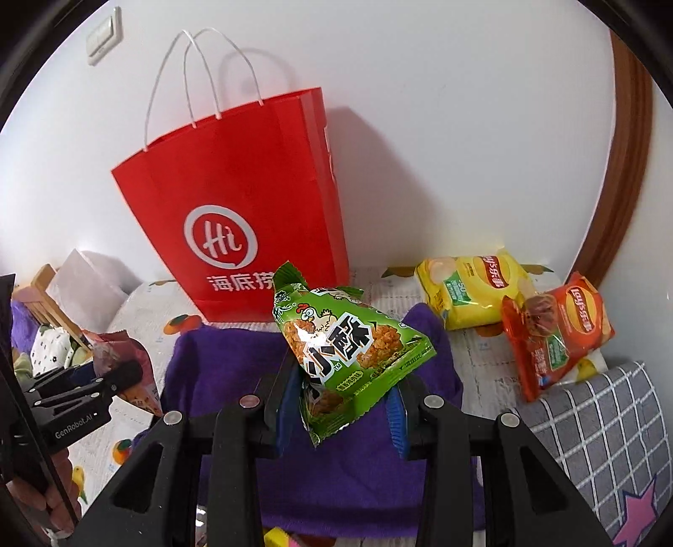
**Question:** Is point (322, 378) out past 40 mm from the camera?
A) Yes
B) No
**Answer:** A

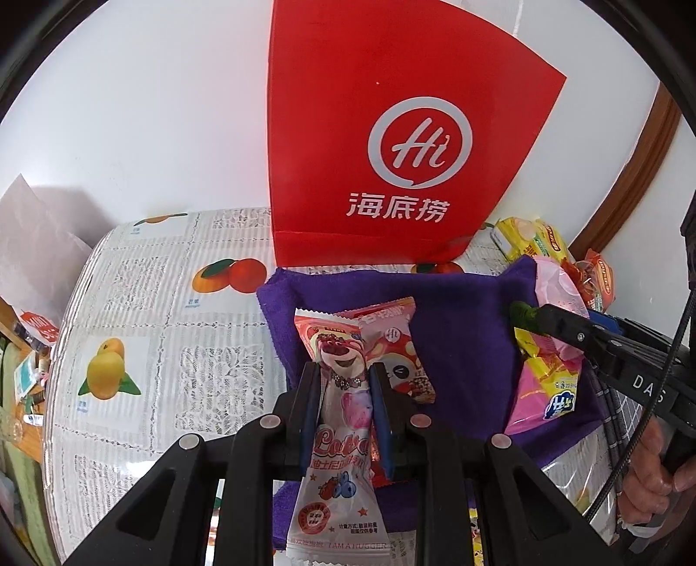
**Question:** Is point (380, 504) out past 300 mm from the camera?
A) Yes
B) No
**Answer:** B

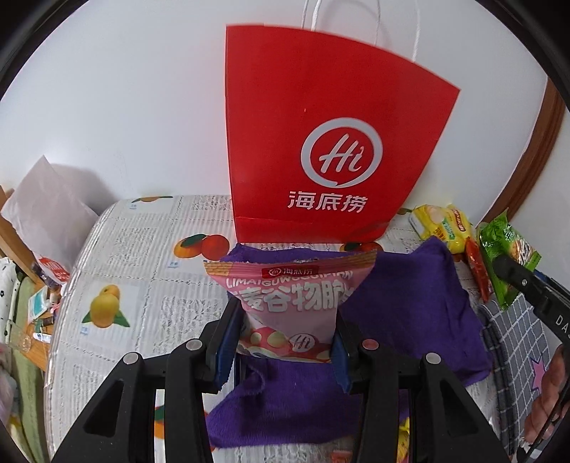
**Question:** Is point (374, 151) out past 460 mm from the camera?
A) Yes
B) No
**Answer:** B

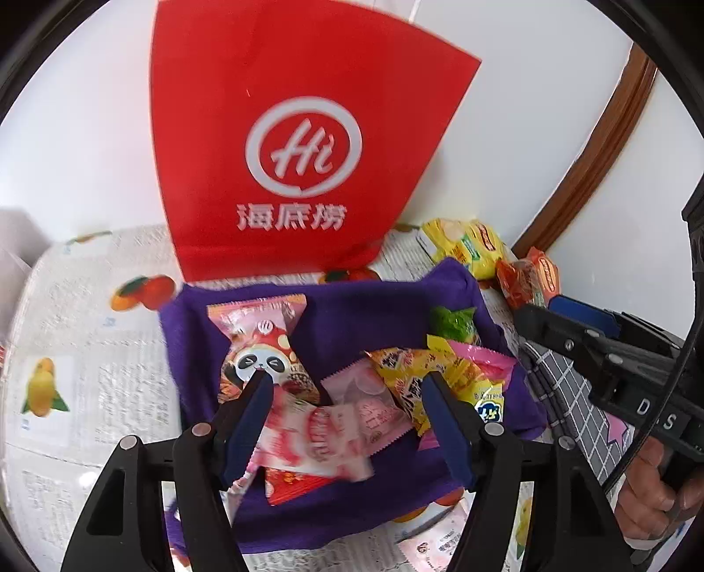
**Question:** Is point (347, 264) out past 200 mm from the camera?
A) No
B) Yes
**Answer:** B

